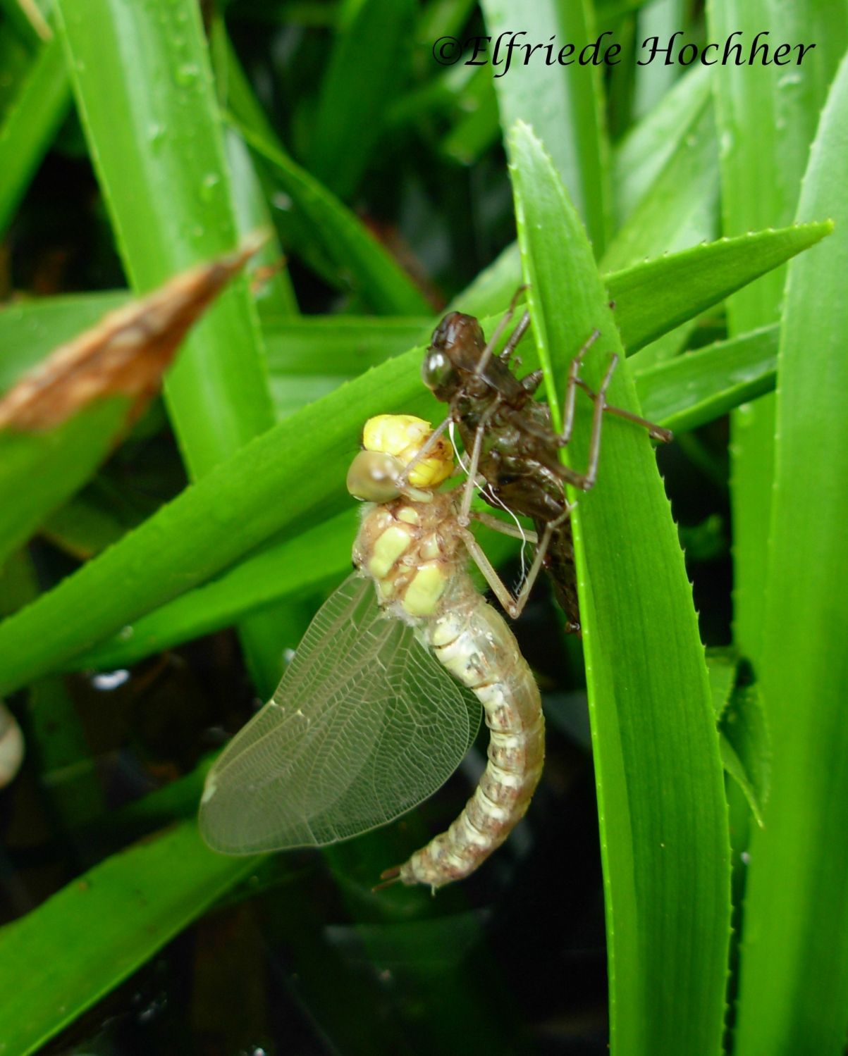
Relative to the camera, is the point at column 598, row 351 nearer than the dragonfly near column 390, row 685?
=> yep
Of the two, the point at column 97, row 365 and the point at column 547, row 845, which is closest to the camera?
=> the point at column 97, row 365
What's the 3D distance the dragonfly near column 390, row 685 to the point at column 598, row 351? I need it in centimeters.
=> around 5.7cm
Need depth of the point at column 562, row 25 from the camera. I need it in centimeters.
=> around 13.1cm
What's the straight distance from the point at column 562, row 25 over to the point at column 547, row 845? I need it in centimeters.
=> around 10.0cm
